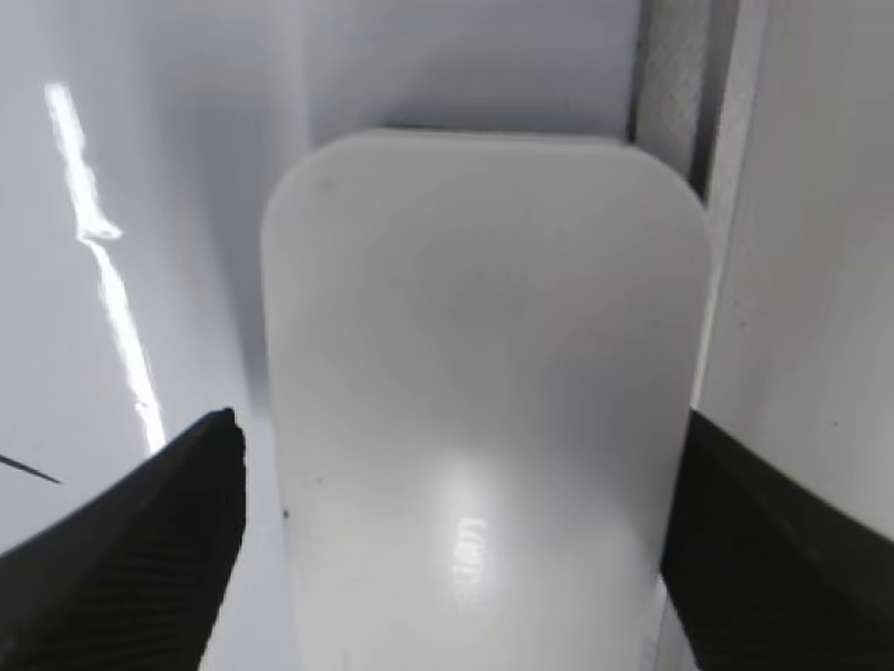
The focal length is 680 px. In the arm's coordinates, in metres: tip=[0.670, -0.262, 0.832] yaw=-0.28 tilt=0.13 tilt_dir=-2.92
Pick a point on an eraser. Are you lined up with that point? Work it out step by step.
Eraser: at (482, 379)
Spot straight below the gripper: (443, 453)
Offset right in the image ≈ 0.007 m
Offset up in the image ≈ 0.024 m
Image right, in the arm's axes = (cos(yaw), sin(yaw)) = (cos(-0.28), sin(-0.28)) = (0.961, -0.276)
Image up, in the arm's axes = (-sin(yaw), cos(yaw)) = (0.276, 0.961)
Move = offset right × image right + offset up × image up = 0.007 × (0.961, -0.276) + 0.024 × (0.276, 0.961) = (0.013, 0.021) m
Target = tip + move = (0.670, -0.262) + (0.013, 0.021) = (0.683, -0.241) m
Distance to move = √(0.013² + 0.021²) = 0.025 m
Lined up (within 0.02 m)? 0.025 ≥ 0.02, so no
